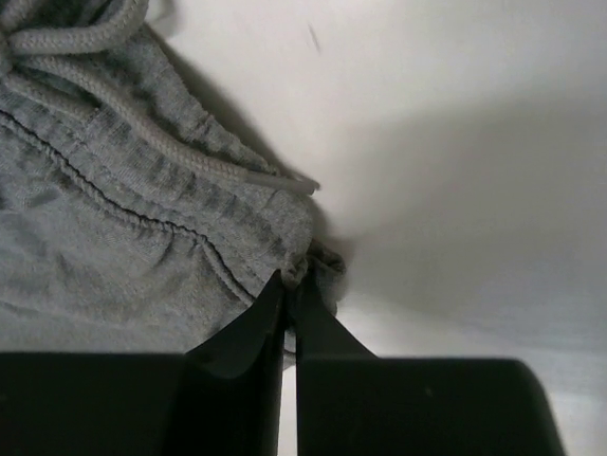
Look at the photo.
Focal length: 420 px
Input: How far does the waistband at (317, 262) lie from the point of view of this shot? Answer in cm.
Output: 13.9 cm.
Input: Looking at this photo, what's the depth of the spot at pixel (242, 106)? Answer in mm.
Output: 118 mm.
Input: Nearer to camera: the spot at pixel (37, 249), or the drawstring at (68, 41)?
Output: The drawstring at (68, 41).
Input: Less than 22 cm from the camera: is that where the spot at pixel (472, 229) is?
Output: Yep.
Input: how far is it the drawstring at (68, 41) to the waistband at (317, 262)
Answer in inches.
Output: 3.8 in.
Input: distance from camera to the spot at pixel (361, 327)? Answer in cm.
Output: 16.7 cm.
